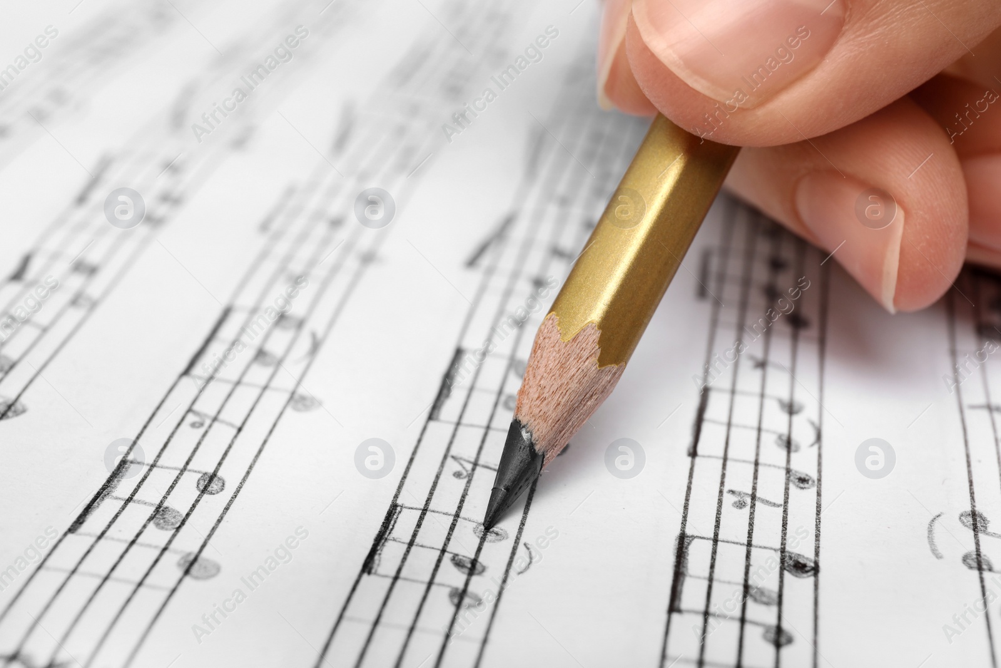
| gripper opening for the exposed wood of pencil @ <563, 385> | 0.7 cm |
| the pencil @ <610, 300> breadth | 0.8 cm |
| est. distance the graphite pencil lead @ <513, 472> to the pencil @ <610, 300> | 1.6 cm |
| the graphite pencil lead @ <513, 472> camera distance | 10.0 cm |
